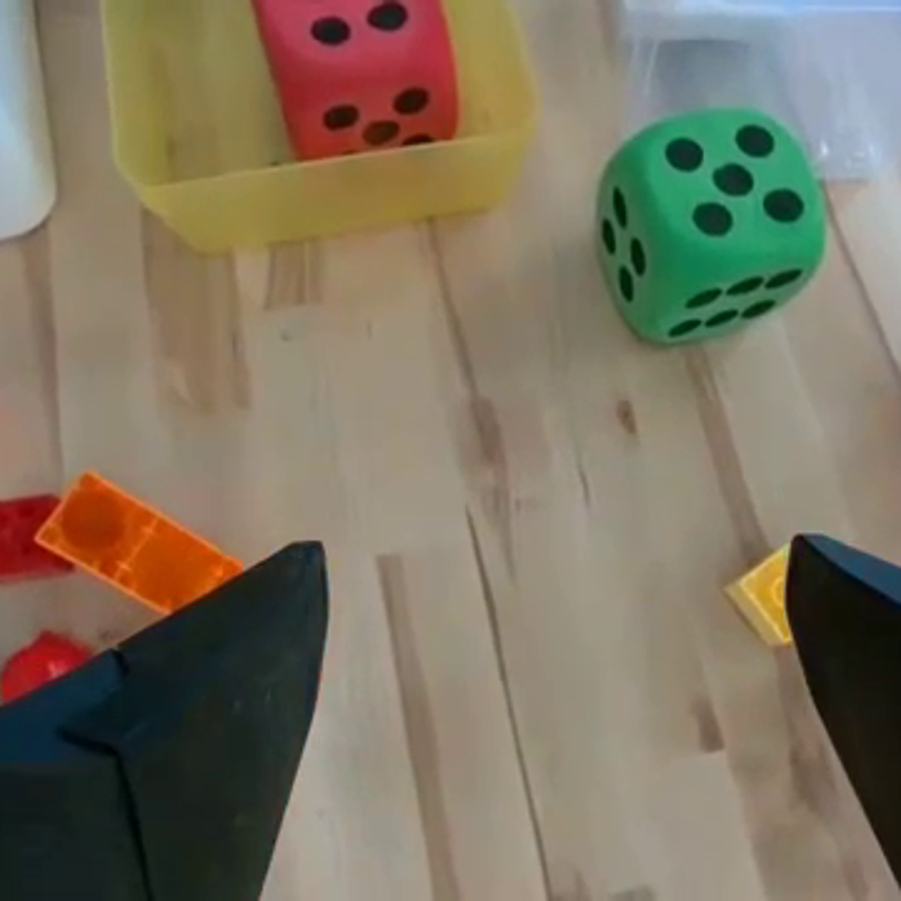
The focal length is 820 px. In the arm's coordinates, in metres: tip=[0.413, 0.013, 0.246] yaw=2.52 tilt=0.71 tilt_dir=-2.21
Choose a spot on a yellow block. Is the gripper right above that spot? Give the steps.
Yellow block: pixel (757, 591)
Going straight down, the gripper lands at: (515, 691)
Offset right in the image ≈ 0.102 m
Offset up in the image ≈ 0.040 m
Image right, in the arm's axes = (cos(yaw), sin(yaw)) = (cos(2.52), sin(2.52)) = (-0.813, 0.582)
Image up, in the arm's axes = (-sin(yaw), cos(yaw)) = (-0.582, -0.813)
Move = offset right × image right + offset up × image up = 0.102 × (-0.813, 0.582) + 0.040 × (-0.582, -0.813) = (-0.106, 0.027) m
New position = tip + move = (0.413, 0.013) + (-0.106, 0.027) = (0.307, 0.040) m
Length of the move = √((-0.106)² + 0.027²) = 0.109 m
Lined up (within 0.02 m)? 0.109 ≥ 0.02, so no
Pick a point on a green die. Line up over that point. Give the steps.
Green die: pixel (712, 203)
Going straight down, the gripper lands at: (515, 691)
Offset right in the image ≈ 0.079 m
Offset up in the image ≈ 0.188 m
Image right, in the arm's axes = (cos(yaw), sin(yaw)) = (cos(2.52), sin(2.52)) = (-0.813, 0.582)
Image up, in the arm's axes = (-sin(yaw), cos(yaw)) = (-0.582, -0.813)
Move = offset right × image right + offset up × image up = 0.079 × (-0.813, 0.582) + 0.188 × (-0.582, -0.813) = (-0.174, -0.107) m
New position = tip + move = (0.413, 0.013) + (-0.174, -0.107) = (0.239, -0.094) m
Length of the move = √((-0.174)² + (-0.107)²) = 0.204 m
Lined up before the move (within 0.02 m)? 0.204 ≥ 0.02, so no
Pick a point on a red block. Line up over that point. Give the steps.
Red block: pixel (11, 559)
Going straight down, the gripper lands at: (515, 691)
Offset right in the image ≈ -0.207 m
Offset up in the image ≈ 0.049 m
Image right, in the arm's axes = (cos(yaw), sin(yaw)) = (cos(2.52), sin(2.52)) = (-0.813, 0.582)
Image up, in the arm's axes = (-sin(yaw), cos(yaw)) = (-0.582, -0.813)
Move = offset right × image right + offset up × image up = -0.207 × (-0.813, 0.582) + 0.049 × (-0.582, -0.813) = (0.140, -0.160) m
New position = tip + move = (0.413, 0.013) + (0.140, -0.160) = (0.553, -0.147) m
Length of the move = √(0.140² + (-0.160)²) = 0.213 m
Lined up before the move (within 0.02 m)? 0.213 ≥ 0.02, so no
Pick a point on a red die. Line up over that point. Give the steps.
Red die: pixel (361, 51)
Going straight down, the gripper lands at: (515, 691)
Offset right in the image ≈ -0.067 m
Offset up in the image ≈ 0.253 m
Image right, in the arm's axes = (cos(yaw), sin(yaw)) = (cos(2.52), sin(2.52)) = (-0.813, 0.582)
Image up, in the arm's axes = (-sin(yaw), cos(yaw)) = (-0.582, -0.813)
Move = offset right × image right + offset up × image up = -0.067 × (-0.813, 0.582) + 0.253 × (-0.582, -0.813) = (-0.093, -0.245) m
New position = tip + move = (0.413, 0.013) + (-0.093, -0.245) = (0.320, -0.232) m
Length of the move = √((-0.093)² + (-0.245)²) = 0.262 m
Lined up before the move (within 0.02 m)? 0.262 ≥ 0.02, so no
